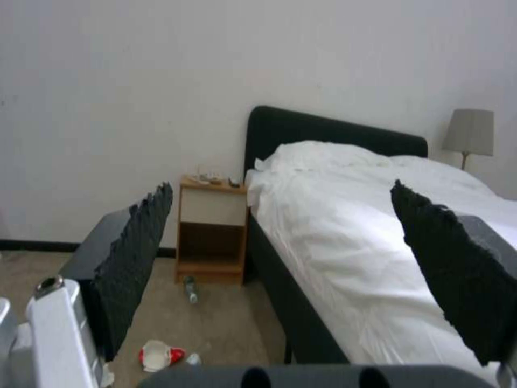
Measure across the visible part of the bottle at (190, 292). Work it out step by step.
Physical size ≈ 14.0 cm
Edges: (187, 276), (193, 303)
Apparent size = √((193 − 187)² + (303 − 276)²) = 28 px
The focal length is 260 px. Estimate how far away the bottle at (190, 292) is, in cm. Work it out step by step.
Depth = focal length × physical size ÷ apparent size = 260 × 14.0 ÷ 28 = 130.0 cm
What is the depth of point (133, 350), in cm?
102.8
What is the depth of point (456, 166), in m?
2.198
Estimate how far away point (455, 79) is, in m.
2.061
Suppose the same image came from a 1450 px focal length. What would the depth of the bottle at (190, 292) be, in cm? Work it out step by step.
Depth = focal length × physical size ÷ apparent size = 1450 × 14.0 ÷ 28 = 725.0 cm
